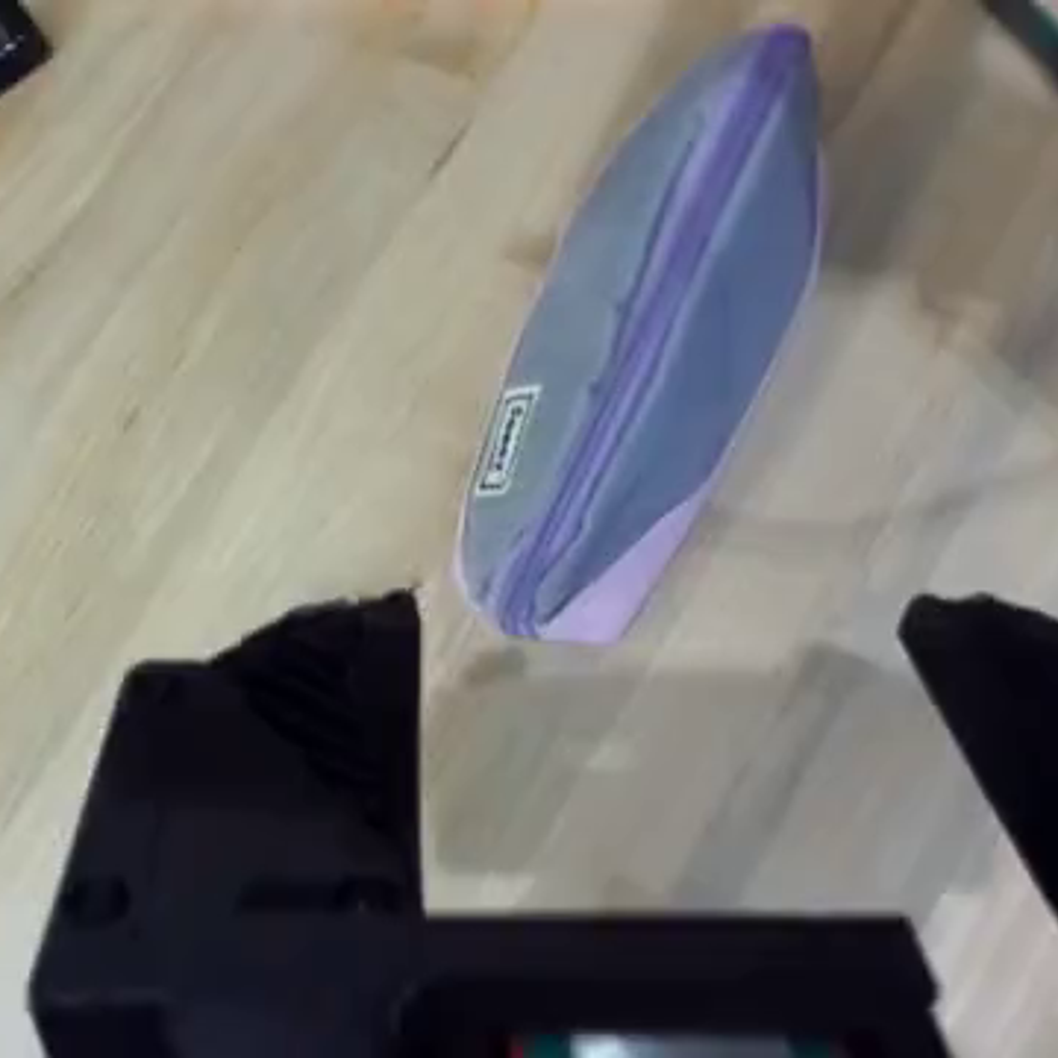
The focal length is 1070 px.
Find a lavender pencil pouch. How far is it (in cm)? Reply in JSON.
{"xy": [680, 274], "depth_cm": 32.7}
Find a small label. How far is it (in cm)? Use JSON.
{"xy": [518, 401], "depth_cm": 36.7}
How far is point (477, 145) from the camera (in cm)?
45.4
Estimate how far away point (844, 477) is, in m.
0.40
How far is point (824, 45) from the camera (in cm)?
43.2
